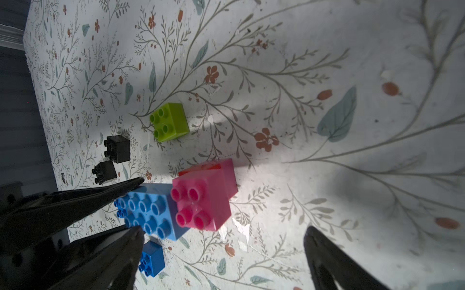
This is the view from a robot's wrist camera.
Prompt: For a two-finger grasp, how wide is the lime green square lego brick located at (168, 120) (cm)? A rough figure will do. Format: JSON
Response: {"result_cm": 4}

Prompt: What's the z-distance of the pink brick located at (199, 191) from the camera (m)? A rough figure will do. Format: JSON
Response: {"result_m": 0.10}

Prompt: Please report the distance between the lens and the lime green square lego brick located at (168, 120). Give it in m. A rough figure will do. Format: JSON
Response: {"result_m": 0.17}

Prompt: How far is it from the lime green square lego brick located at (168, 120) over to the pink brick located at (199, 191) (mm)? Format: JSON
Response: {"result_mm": 95}

